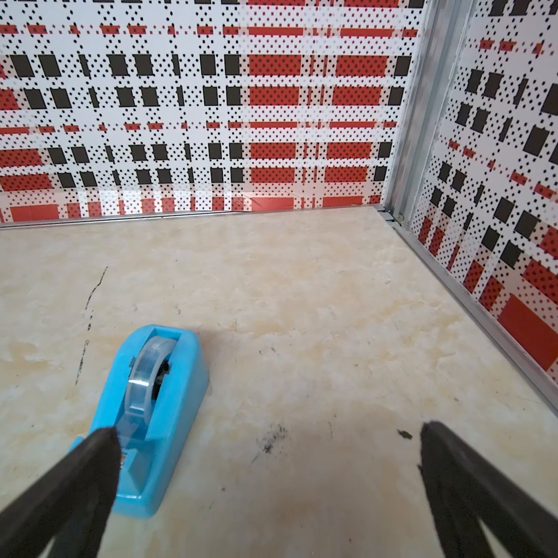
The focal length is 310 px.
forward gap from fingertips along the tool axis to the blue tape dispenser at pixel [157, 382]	3.4 in
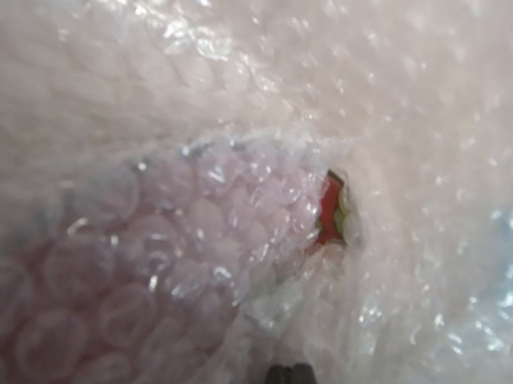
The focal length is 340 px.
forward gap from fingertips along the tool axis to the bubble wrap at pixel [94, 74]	0.5 in
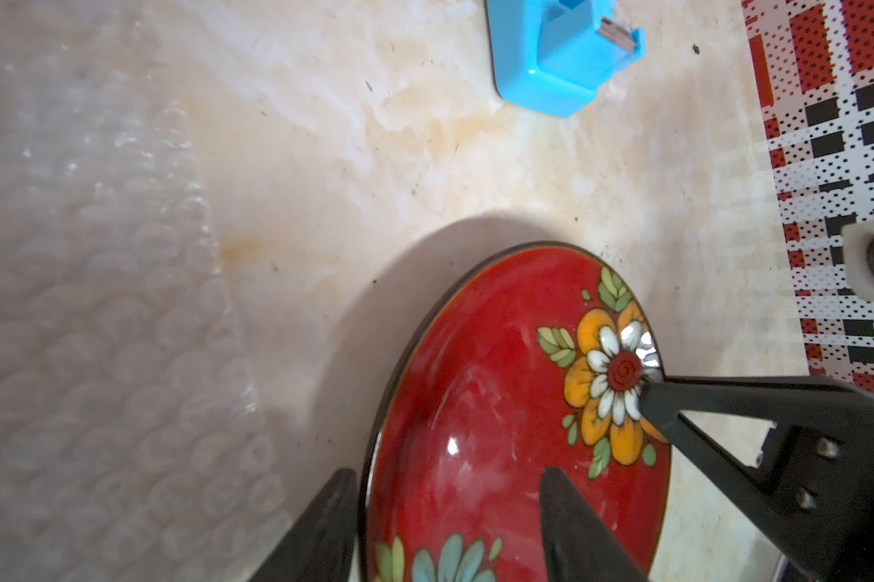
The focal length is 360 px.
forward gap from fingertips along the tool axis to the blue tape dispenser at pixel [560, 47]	3.8 in
